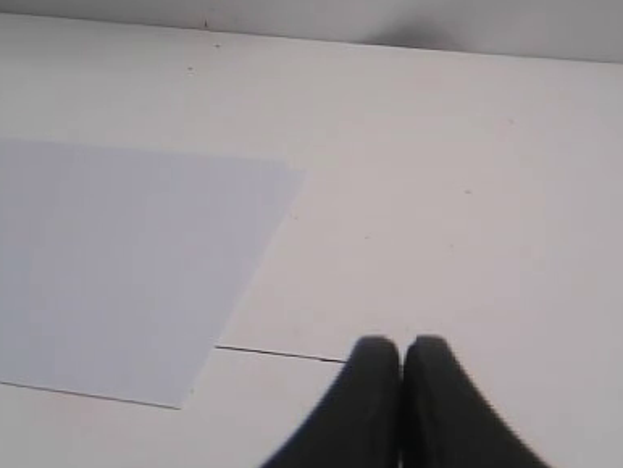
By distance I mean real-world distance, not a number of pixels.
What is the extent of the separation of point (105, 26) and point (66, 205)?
0.30m

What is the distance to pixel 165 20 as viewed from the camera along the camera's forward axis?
731mm

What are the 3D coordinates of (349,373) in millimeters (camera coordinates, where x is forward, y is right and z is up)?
(102, 5, -18)

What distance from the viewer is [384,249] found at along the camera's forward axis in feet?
1.47

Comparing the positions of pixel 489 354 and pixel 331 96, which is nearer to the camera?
pixel 489 354

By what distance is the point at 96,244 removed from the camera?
1.502ft

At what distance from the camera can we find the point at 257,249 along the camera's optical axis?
45.0 centimetres

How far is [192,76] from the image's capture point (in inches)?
25.29

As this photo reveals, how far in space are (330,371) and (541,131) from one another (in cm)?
28.2

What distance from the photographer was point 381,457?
82 mm

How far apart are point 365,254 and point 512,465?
0.37m

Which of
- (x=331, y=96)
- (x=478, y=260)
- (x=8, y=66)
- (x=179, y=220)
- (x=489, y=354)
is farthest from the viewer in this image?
(x=8, y=66)

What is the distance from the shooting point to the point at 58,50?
0.69 m

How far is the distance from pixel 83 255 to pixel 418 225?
0.19m

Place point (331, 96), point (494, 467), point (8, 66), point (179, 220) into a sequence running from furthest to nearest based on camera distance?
1. point (8, 66)
2. point (331, 96)
3. point (179, 220)
4. point (494, 467)

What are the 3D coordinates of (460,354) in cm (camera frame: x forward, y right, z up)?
(37.7, 7.1, -5.8)

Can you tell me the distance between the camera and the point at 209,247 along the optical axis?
1.485 feet

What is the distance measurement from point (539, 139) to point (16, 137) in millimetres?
359

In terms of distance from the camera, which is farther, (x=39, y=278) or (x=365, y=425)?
(x=39, y=278)

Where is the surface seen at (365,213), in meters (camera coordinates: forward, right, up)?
(0.477, 0.032, 0.012)

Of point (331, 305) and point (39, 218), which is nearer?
point (331, 305)

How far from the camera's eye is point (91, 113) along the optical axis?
0.59 meters

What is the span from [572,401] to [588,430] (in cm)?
1.6
